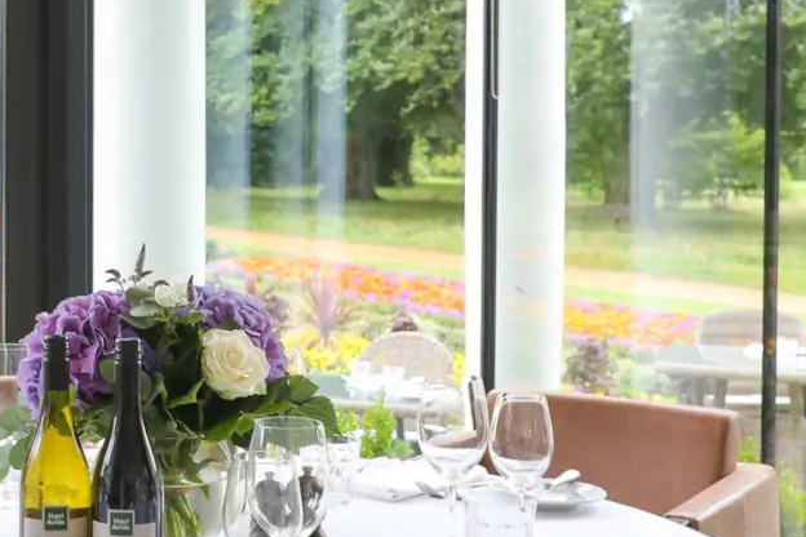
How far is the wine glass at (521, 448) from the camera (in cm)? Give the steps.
Opposite edges: (524, 392), (521, 492)
Real size ≈ 14.5 cm
Size in pixels = √((524 - 521)² + (492 - 392)²) = 100 px
Focal length ≈ 1460 px
Depth = focal length × real size / size in pixels = 1460 × 14.5 / 100 = 211.7 cm
